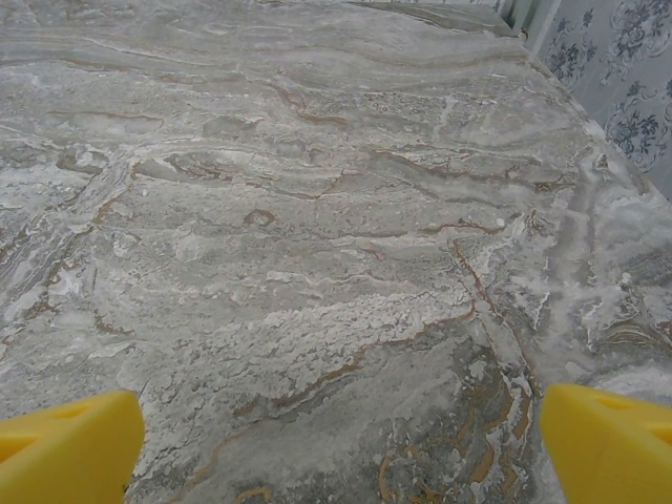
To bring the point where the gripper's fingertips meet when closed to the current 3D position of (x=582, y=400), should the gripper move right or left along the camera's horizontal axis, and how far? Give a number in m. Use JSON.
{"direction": "right", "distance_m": 0.047}

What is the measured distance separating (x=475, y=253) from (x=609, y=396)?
12.1 centimetres

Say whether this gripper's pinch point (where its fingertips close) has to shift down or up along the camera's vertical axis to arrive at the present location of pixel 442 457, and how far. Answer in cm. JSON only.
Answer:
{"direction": "down", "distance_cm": 3.6}

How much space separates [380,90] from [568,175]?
5.27 inches

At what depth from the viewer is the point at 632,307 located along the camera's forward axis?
0.613 ft

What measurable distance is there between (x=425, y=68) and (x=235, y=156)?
170mm

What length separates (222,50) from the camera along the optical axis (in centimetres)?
30.3

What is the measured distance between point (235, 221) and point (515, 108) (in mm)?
211

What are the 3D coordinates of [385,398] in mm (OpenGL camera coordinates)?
(18, -55, -153)

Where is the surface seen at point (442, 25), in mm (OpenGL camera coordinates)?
(93, 200, -359)

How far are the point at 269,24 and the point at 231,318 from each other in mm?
272

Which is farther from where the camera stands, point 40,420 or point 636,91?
point 636,91

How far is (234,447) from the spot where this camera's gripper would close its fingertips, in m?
0.066

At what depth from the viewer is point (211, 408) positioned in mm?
146

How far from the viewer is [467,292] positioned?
7.30 inches

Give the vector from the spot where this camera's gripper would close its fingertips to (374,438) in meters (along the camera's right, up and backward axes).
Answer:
(0.012, -0.030, -0.051)

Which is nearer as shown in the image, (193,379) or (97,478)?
(97,478)

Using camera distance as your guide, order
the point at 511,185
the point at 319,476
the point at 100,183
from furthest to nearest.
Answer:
the point at 511,185 > the point at 100,183 > the point at 319,476

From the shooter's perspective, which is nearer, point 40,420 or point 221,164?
point 40,420

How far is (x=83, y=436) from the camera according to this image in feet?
0.245

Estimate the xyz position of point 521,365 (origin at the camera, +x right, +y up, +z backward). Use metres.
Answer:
(0.074, -0.046, -0.165)

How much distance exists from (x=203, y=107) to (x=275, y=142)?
57mm

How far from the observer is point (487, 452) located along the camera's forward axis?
14.4 centimetres

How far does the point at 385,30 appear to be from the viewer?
0.345m

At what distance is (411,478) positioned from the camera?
0.449ft

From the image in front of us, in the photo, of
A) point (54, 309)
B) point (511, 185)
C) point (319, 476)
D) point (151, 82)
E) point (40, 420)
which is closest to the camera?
point (40, 420)

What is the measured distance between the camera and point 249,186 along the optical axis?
0.712ft
